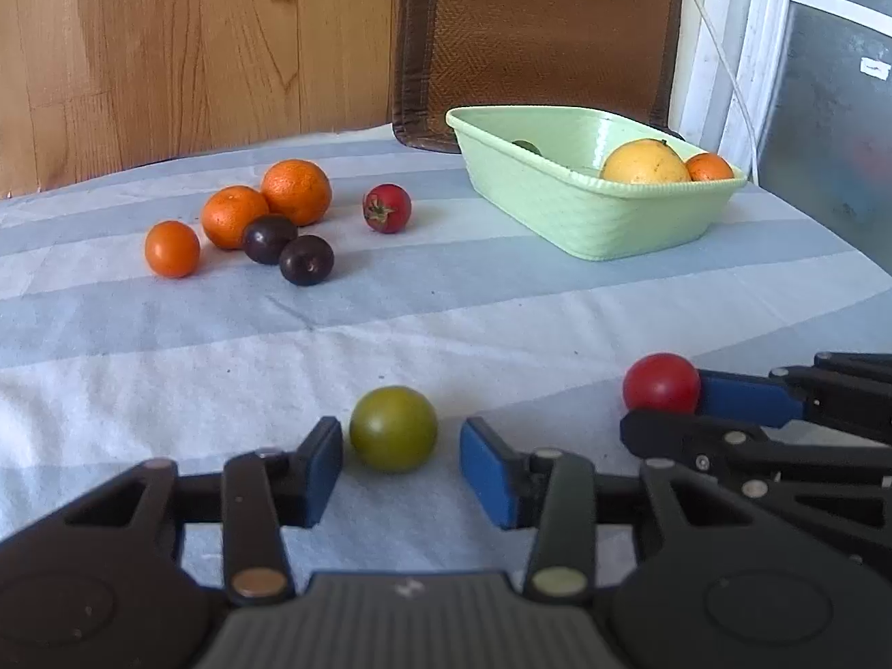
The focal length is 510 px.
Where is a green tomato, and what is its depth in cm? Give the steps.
Position in the image: (393, 427)
Opposite edges: (393, 386), (393, 473)
Apparent size = 473 - 386 = 87 px
True size ≈ 2.7 cm
Distance from the camera = focal length × true size / apparent size = 510 × 2.7 / 87 = 15.8 cm
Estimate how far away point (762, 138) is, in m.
0.52
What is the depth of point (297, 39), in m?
0.42
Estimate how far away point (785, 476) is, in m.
0.11
